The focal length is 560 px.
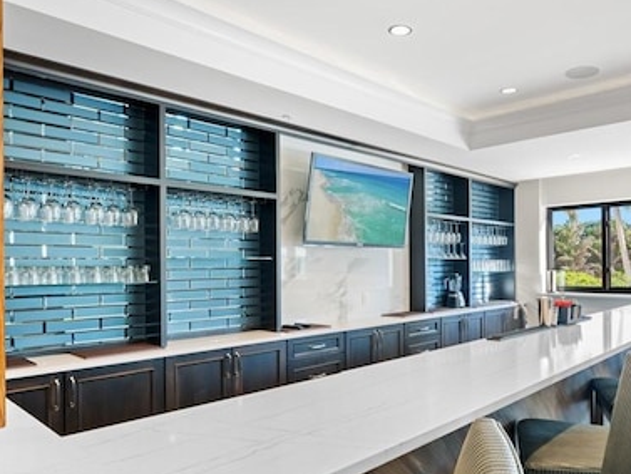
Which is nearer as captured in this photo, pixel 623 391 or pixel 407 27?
pixel 623 391

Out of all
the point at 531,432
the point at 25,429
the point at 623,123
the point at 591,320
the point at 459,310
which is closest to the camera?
the point at 25,429

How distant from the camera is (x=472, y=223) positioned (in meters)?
5.96

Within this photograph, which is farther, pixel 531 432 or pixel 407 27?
pixel 407 27

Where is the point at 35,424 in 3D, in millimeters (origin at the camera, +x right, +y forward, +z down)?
(-616, 1323, 422)

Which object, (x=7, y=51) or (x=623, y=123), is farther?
(x=623, y=123)

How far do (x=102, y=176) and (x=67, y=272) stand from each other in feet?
1.76

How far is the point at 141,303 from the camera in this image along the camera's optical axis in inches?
138

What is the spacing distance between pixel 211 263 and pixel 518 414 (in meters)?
2.43

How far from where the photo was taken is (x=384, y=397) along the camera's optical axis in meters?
1.39

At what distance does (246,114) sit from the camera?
387cm

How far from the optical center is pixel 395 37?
127 inches

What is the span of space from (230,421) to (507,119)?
3976mm

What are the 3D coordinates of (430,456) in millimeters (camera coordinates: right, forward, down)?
(330, 1530, 626)

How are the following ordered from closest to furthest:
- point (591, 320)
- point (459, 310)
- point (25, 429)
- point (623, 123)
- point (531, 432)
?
point (25, 429)
point (531, 432)
point (591, 320)
point (623, 123)
point (459, 310)

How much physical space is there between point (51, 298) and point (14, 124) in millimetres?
903

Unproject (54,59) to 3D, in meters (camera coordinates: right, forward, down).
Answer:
(-1.23, 2.92, -0.84)

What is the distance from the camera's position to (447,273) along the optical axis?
19.1 ft

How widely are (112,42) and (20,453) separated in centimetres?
211

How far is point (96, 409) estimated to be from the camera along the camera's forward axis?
114 inches

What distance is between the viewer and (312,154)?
432 centimetres

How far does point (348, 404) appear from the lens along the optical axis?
1.34 meters

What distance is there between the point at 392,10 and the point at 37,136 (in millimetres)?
1954
